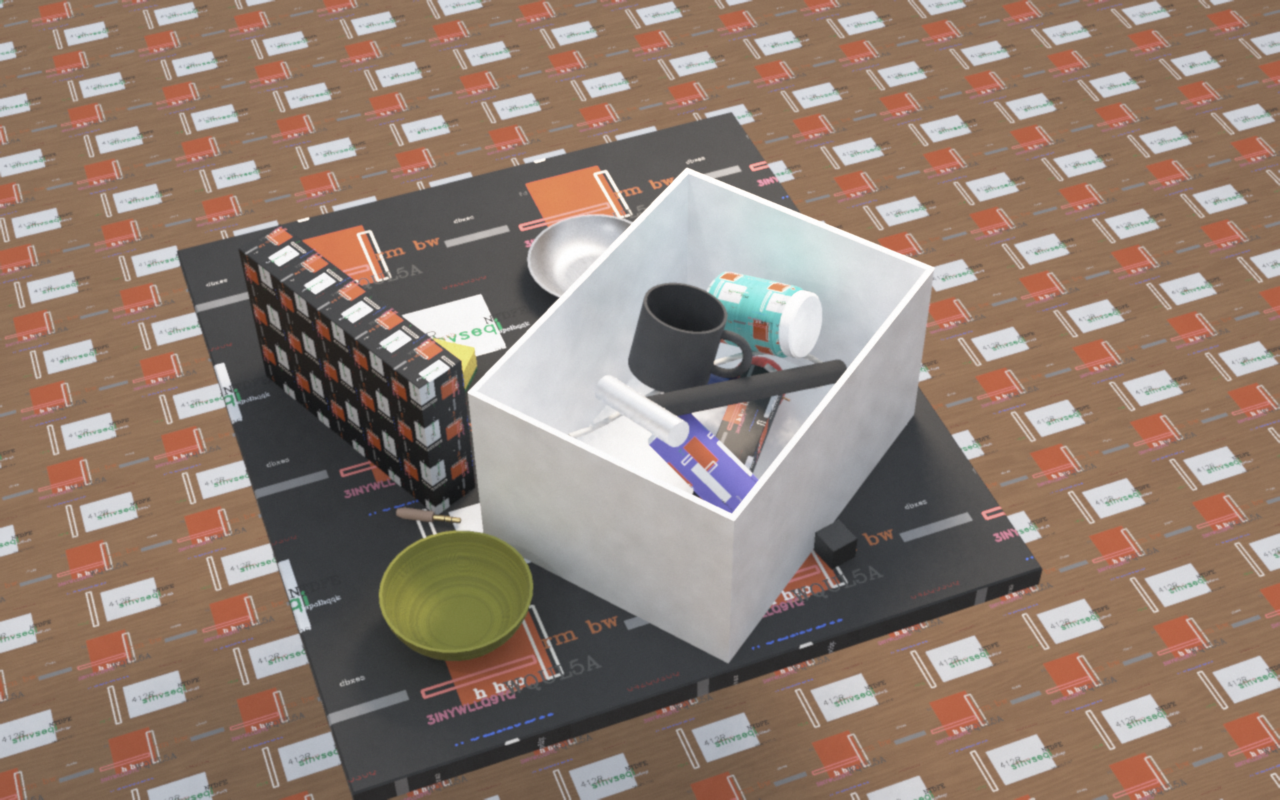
Is the cube at (835, 544) at less than 1.3 metres from the camera? Answer: no
Which is nearer in depth, the spot at pixel (233, 544) or the box at (360, 368)? Answer: The box at (360, 368) is closer.
What's the straight distance from the plug at (425, 515) over to the spot at pixel (315, 274)? Roughly is fine. Answer: Looks like 0.3 metres.
How far into the scene is the jar at (769, 314), counting from the camera? Roughly is fine. Answer: 2.0 metres from the camera.
is the spot at pixel (1197, 231) more distant from the lens than the plug at (425, 515) Answer: yes
At what distance from the camera does the spot at pixel (1101, 377) appear? Roughly is fine. Answer: Close to 3.3 metres.
Say how far the box at (360, 368) is from the spot at pixel (1101, 377). Roughly is fine. Answer: I'd say 1.8 metres.
